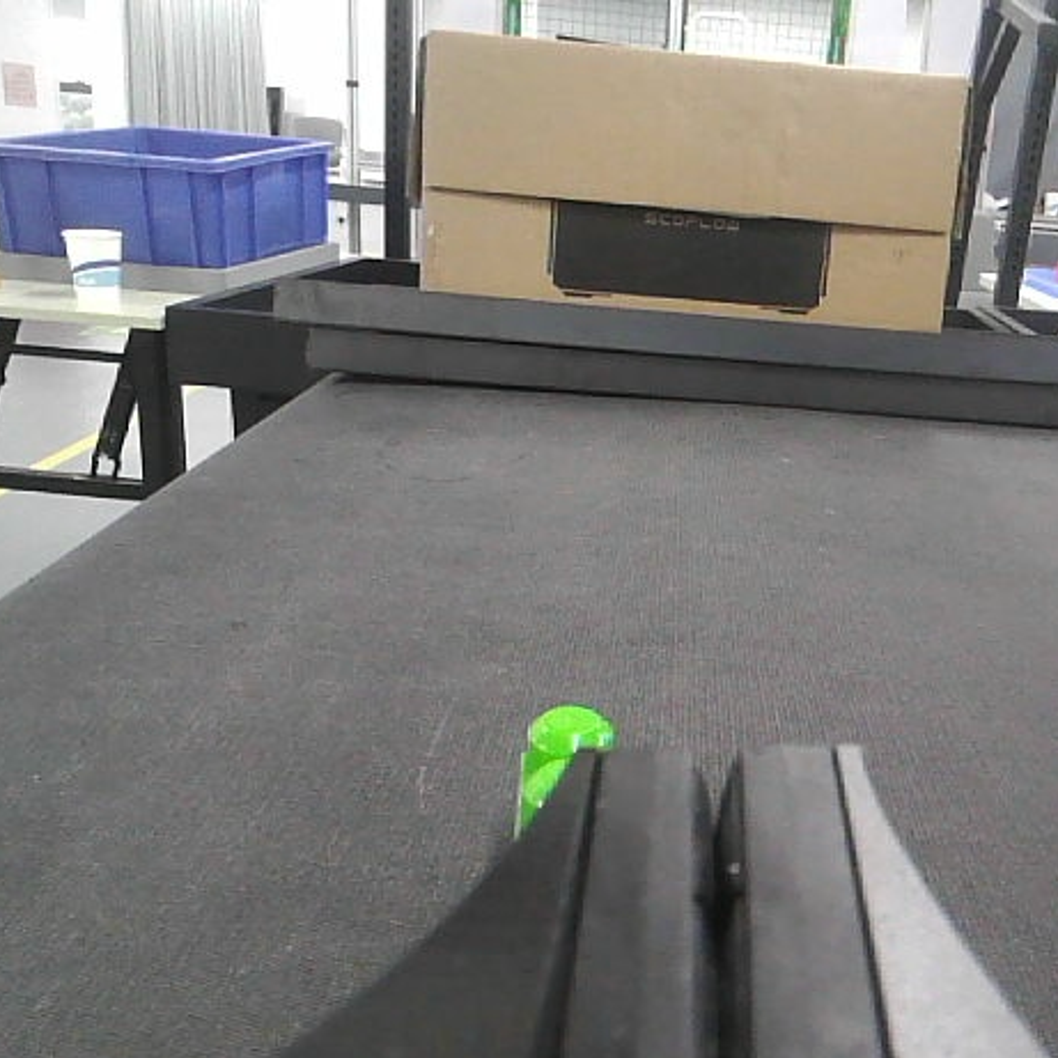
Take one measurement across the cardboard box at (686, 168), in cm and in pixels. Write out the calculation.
Physical size ≈ 21.1 cm
Endpoints: (675, 308), (696, 57)
Size in the image = √((696 - 675)² + (308 - 57)²) = 252 px
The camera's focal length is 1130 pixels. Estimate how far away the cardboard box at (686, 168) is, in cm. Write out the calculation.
Distance = focal length · physical size / size in the image = 1130 · 21.1 / 252 = 94.6 cm
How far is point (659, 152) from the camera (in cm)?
94.0
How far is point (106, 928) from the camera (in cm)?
32.6
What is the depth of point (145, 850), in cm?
36.1
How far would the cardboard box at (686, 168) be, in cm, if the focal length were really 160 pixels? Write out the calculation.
Distance = focal length · physical size / size in the image = 160 · 21.1 / 252 = 13.4 cm
